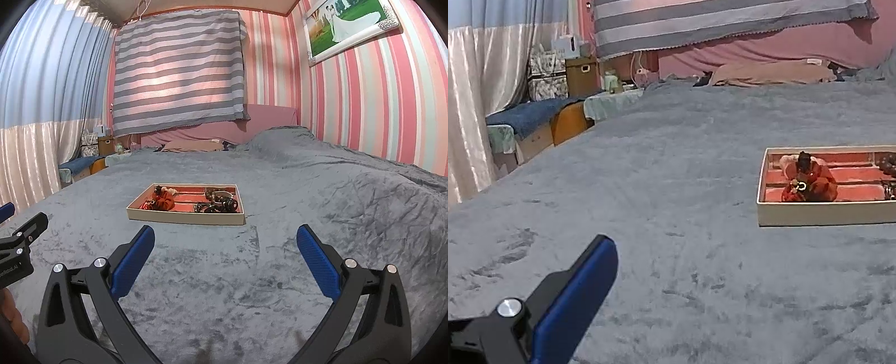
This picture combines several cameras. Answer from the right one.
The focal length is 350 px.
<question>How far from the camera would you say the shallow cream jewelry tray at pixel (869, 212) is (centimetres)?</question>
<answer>Around 39.7 centimetres</answer>
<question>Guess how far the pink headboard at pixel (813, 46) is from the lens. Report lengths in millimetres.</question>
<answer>Around 1781 millimetres</answer>
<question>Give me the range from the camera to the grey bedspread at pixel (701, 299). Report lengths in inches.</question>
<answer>Around 13.4 inches</answer>
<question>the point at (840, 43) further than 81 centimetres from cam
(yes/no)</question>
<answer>Yes</answer>
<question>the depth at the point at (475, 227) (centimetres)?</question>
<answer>Around 53.9 centimetres</answer>
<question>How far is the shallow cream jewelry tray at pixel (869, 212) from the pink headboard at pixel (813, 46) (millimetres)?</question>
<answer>Around 1707 millimetres</answer>
